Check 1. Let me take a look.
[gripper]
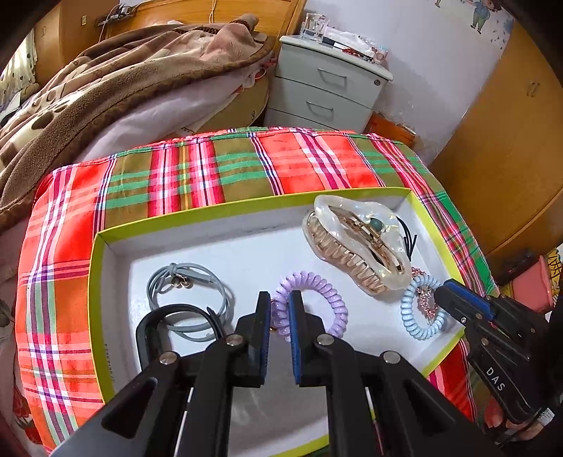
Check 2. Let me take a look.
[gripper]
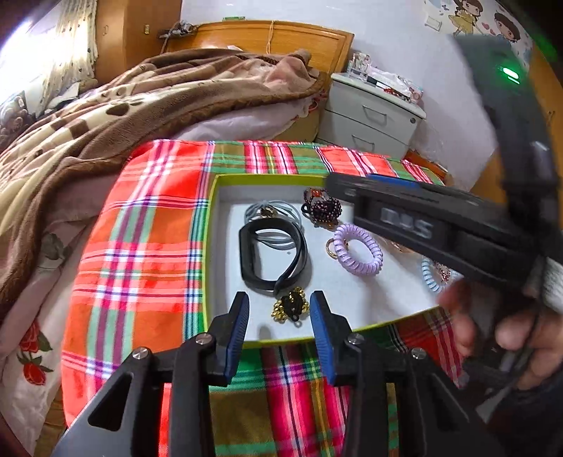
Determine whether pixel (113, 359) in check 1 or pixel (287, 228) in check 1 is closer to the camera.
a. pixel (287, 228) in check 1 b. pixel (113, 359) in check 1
b. pixel (113, 359) in check 1
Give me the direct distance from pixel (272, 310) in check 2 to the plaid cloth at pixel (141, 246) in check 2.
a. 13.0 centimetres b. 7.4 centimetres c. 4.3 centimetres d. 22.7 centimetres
a. 13.0 centimetres
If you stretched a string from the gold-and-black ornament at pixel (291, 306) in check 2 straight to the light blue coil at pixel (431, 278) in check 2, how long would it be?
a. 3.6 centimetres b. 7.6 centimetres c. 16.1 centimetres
c. 16.1 centimetres
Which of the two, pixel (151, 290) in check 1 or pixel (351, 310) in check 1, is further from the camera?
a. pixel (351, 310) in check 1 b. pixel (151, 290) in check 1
a. pixel (351, 310) in check 1
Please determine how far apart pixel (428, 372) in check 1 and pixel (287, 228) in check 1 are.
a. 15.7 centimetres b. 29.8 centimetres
a. 15.7 centimetres
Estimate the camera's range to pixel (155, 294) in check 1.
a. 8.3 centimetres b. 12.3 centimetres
b. 12.3 centimetres
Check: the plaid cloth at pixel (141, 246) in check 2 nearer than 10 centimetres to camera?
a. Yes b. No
b. No
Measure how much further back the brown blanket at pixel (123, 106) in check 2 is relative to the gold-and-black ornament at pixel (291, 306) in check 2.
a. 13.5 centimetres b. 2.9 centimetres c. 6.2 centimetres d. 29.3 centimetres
d. 29.3 centimetres
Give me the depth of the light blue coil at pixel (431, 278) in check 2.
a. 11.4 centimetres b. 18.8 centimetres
b. 18.8 centimetres
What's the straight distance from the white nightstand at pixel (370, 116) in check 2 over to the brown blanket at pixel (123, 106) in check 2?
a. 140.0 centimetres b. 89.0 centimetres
b. 89.0 centimetres
